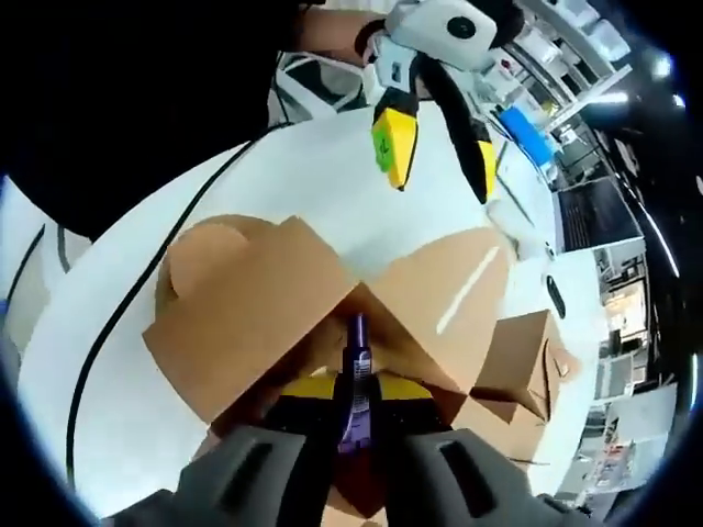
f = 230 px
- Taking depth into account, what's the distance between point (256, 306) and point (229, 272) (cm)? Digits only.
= 1.9
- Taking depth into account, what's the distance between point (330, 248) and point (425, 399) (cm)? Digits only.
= 7.8
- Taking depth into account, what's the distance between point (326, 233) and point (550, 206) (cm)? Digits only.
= 68.4
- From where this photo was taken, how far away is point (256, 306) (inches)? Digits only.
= 3.4
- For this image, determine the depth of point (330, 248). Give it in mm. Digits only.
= 106
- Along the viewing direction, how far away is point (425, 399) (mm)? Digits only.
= 78
